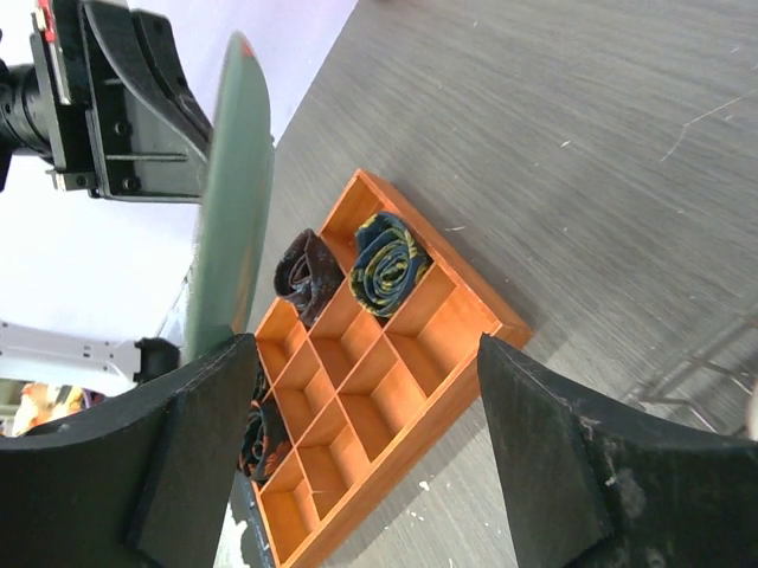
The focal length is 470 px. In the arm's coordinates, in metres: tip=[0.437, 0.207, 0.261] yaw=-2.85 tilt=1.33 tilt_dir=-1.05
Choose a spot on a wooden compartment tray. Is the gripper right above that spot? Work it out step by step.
Wooden compartment tray: at (370, 389)
Where the gripper would land: (614, 409)
Error right in the picture ≈ -0.231 m
Error up in the picture ≈ 0.039 m
Picture right, in the arm's axes = (cos(yaw), sin(yaw)) = (cos(-2.85), sin(-2.85)) = (-0.958, -0.287)
Picture up, in the arm's axes = (-sin(yaw), cos(yaw)) = (0.287, -0.958)
Move = error right · picture right + error up · picture up = -0.231 · (-0.958, -0.287) + 0.039 · (0.287, -0.958) = (0.232, 0.029) m
Target = tip + move = (0.437, 0.207) + (0.232, 0.029) = (0.669, 0.236) m
Distance to move = √(0.232² + 0.029²) = 0.234 m
Lined up (within 0.02 m)? 0.234 ≥ 0.02, so no
